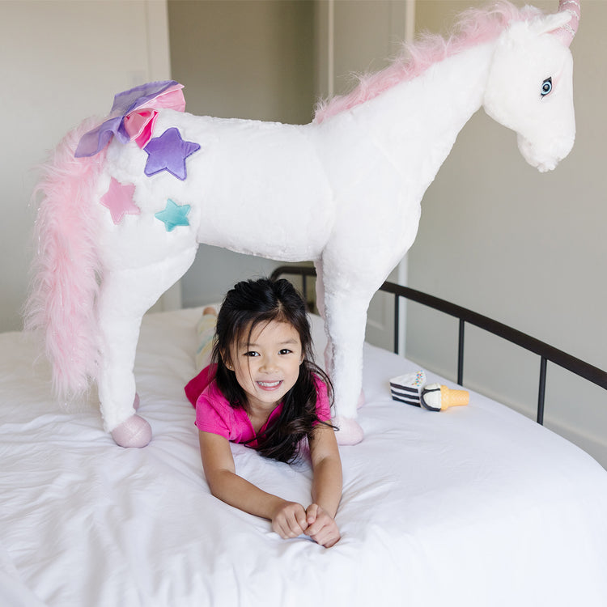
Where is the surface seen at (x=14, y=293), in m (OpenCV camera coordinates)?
(-1.11, -0.04, 2.43)

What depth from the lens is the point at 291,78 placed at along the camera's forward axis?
3.56m

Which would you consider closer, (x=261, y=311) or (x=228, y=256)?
(x=261, y=311)

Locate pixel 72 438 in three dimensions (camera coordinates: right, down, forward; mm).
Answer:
(-411, 239, 1131)

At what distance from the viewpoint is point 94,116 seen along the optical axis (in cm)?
106

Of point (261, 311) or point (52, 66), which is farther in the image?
point (52, 66)

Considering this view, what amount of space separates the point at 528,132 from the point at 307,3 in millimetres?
2889

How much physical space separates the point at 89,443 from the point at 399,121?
756 millimetres

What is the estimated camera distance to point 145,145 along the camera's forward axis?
37.8 inches

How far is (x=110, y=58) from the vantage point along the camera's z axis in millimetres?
2457

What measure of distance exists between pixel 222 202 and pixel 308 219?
5.3 inches

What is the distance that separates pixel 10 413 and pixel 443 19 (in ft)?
6.05

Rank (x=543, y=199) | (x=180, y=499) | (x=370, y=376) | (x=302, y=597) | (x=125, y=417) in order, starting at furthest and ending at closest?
1. (x=543, y=199)
2. (x=370, y=376)
3. (x=125, y=417)
4. (x=180, y=499)
5. (x=302, y=597)

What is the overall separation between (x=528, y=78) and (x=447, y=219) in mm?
1440

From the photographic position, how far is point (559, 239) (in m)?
1.94

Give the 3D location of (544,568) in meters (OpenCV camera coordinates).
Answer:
(0.35, 0.39, 0.93)

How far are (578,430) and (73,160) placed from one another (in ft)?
5.40

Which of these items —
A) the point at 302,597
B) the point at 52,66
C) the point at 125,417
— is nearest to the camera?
the point at 302,597

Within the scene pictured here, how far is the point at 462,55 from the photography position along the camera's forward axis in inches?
38.2

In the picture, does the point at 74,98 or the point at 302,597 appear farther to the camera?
the point at 74,98

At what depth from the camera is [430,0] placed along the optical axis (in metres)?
2.24

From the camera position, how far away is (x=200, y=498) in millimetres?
928

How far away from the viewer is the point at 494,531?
0.90 m
